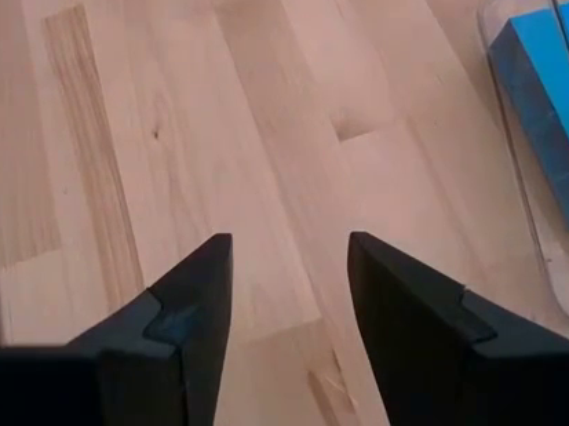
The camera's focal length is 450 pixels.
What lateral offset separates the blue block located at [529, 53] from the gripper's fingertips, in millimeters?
Roughly 143 millimeters to the right for the blue block located at [529, 53].
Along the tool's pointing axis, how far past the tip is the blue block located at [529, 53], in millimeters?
About 163 millimeters, forward only.
